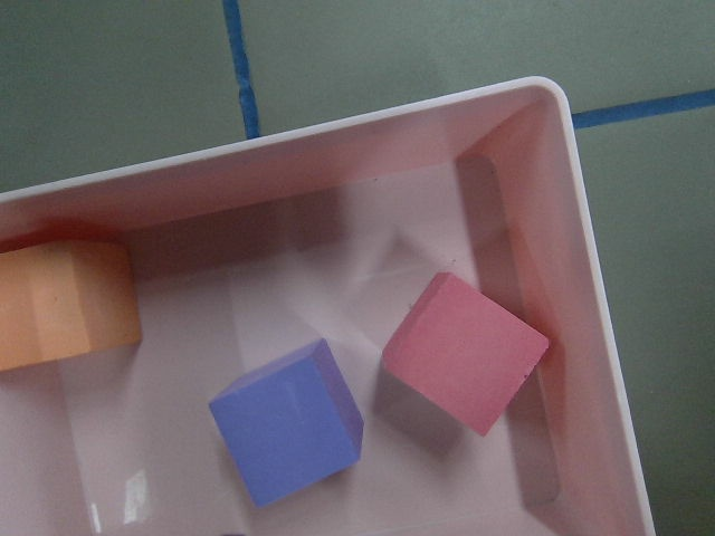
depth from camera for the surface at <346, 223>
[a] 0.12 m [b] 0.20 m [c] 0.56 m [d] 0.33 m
d
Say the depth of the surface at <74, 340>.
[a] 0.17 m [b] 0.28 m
b
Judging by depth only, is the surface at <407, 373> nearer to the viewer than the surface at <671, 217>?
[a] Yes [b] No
a
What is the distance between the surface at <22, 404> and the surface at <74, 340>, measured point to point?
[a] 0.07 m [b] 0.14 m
a
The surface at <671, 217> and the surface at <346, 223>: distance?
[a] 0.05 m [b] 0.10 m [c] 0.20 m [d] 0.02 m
c
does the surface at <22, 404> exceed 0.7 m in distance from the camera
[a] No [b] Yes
a
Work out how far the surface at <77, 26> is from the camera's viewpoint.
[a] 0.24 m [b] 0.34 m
b
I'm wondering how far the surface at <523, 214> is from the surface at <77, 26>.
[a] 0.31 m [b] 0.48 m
a
